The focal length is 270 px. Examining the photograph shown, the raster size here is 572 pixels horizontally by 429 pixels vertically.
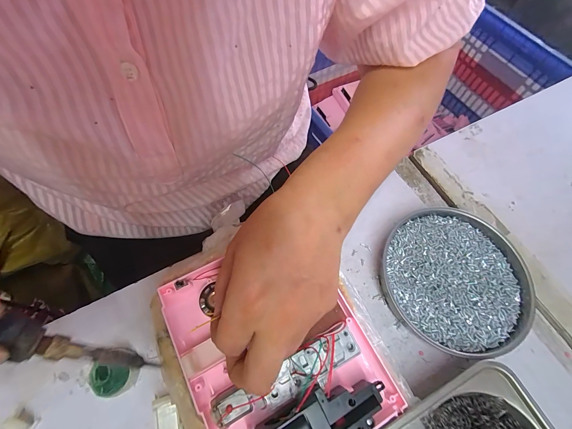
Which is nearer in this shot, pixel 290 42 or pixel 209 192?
pixel 290 42

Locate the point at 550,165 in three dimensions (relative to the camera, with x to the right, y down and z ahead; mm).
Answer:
(327, -61, 339)

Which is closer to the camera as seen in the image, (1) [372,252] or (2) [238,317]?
(2) [238,317]

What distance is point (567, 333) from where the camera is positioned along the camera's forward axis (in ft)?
0.843

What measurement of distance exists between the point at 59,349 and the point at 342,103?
102.2 cm

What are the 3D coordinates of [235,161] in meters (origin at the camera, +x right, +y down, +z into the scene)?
(-0.051, -0.054, 0.279)

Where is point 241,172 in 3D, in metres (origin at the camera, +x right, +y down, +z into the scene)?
(-0.054, -0.051, 0.328)

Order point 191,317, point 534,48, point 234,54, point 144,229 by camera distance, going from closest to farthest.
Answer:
1. point 234,54
2. point 191,317
3. point 144,229
4. point 534,48

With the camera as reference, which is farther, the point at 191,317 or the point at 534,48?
the point at 534,48

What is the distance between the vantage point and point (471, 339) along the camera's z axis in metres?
0.241

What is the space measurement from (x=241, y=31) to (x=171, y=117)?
0.247 feet

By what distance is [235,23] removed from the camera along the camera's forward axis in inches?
6.89

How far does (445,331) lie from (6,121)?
0.359m

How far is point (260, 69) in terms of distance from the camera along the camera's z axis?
20.0cm

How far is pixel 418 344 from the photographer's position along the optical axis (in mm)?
251

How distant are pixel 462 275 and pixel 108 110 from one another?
334 mm

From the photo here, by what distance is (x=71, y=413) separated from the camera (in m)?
0.218

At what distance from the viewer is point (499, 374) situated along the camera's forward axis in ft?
0.692

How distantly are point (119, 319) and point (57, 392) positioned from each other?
66mm

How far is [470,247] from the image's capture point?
0.908 feet

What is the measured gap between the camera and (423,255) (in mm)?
276

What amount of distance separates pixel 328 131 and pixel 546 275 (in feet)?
1.713

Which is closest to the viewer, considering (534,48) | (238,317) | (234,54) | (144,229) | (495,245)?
(238,317)
